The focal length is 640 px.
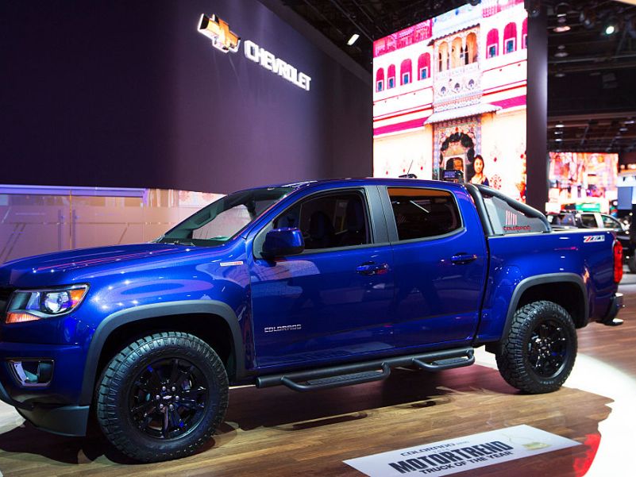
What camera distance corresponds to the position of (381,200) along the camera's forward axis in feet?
14.5

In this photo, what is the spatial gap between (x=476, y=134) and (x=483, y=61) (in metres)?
1.38

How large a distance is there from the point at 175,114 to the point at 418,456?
345 inches

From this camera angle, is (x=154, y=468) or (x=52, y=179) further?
(x=52, y=179)

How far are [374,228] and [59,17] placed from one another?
7663 millimetres

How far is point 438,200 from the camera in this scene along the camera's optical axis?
4.75 meters

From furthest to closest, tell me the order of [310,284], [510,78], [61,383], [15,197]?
[510,78] → [15,197] → [310,284] → [61,383]

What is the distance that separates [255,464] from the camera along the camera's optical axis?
3587 millimetres

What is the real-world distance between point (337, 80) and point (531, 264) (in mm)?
14276

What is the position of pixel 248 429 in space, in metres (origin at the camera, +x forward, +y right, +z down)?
(4.26, -0.46, 1.26)

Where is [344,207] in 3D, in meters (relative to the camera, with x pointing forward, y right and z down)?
(4.41, 0.18, -0.21)

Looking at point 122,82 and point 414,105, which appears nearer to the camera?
point 122,82

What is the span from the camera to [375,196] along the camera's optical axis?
174 inches

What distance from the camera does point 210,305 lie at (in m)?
3.61

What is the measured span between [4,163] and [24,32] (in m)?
1.96

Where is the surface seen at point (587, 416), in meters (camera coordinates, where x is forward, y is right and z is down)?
(4.47, 1.87, 1.24)

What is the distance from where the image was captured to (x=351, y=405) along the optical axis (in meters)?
4.78

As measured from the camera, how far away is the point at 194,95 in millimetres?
11655

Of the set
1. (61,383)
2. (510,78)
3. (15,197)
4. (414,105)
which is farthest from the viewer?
(414,105)

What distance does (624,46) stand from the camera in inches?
816

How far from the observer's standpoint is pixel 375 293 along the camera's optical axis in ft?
13.7

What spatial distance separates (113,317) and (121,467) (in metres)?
0.87

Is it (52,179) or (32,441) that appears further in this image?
(52,179)
